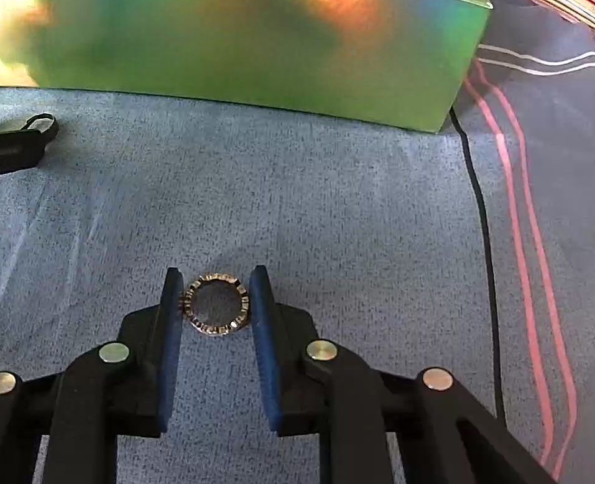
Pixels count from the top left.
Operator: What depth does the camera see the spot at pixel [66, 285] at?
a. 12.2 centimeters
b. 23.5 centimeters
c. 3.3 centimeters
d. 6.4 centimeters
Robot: a
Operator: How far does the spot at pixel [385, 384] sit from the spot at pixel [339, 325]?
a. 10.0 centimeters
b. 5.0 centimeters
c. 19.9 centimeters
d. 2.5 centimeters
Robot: b
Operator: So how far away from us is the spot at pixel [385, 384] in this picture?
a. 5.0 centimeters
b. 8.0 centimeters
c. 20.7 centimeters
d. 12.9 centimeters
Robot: b
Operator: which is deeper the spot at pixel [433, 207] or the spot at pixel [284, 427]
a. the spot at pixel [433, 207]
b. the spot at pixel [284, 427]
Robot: a
